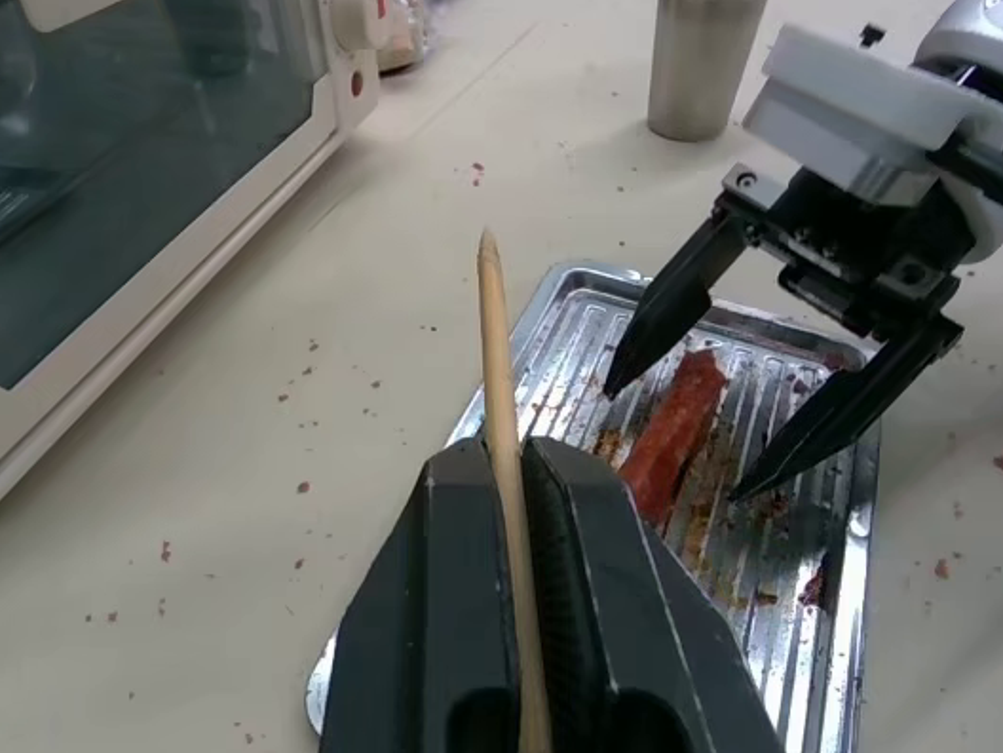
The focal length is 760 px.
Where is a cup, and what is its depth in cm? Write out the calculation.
Pixel: (705, 23)
Edge pixels: (653, 44), (750, 52)
Size in pixels = sqrt((750 - 653)**2 + (52 - 44)**2) = 97 px
Physical size ~ 5.3 cm
Depth = focal length * physical size / size in pixels = 760 * 5.3 / 97 = 41.5 cm
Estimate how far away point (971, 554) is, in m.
0.221
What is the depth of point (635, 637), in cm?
6.3
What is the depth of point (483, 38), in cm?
54.7
